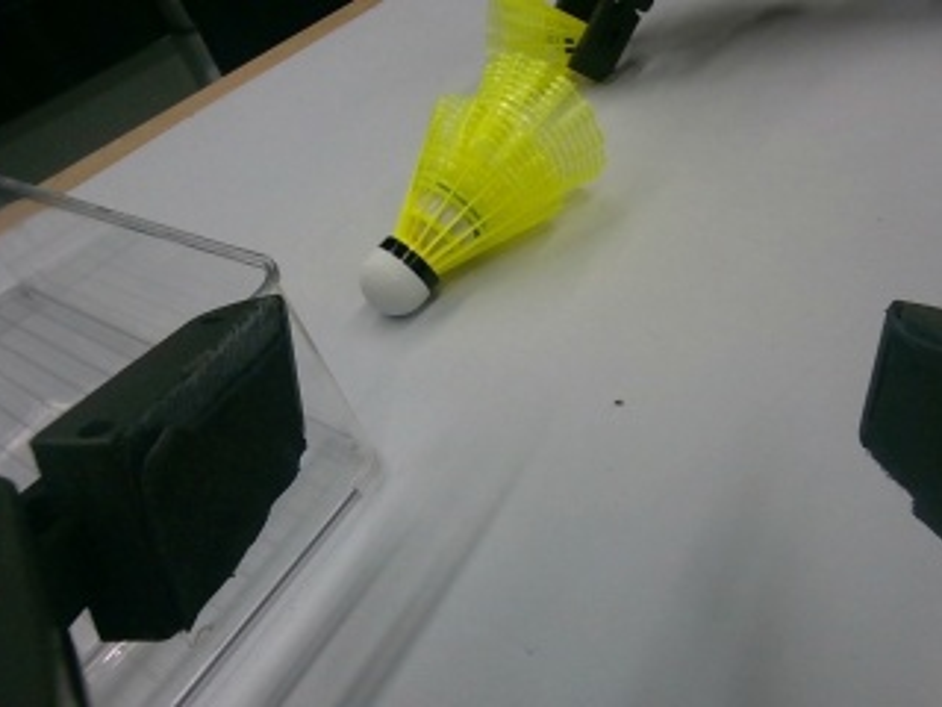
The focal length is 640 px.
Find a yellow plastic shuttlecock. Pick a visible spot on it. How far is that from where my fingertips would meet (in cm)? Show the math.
Where the fingertips would meet: pixel (593, 365), depth ~ 11.2 cm
Yellow plastic shuttlecock: pixel (510, 142), depth ~ 24.3 cm
Ahead = object depth - fingertip depth = 24.3 - 11.2 = 13.1 cm
Right of the fingertips ~ -2.0 cm
Down from the fingertips ~ -8.2 cm
Total distance = sqrt(ahead**2 + right**2 + down**2) = sqrt(13.1**2 + (-2.0)**2 + (-8.2)**2) = 15.6 cm
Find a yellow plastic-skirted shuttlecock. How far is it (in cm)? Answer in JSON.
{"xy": [534, 30], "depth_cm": 33.2}
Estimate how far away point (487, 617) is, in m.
0.162
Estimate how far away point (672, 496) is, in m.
0.176
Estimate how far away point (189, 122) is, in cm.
44.2
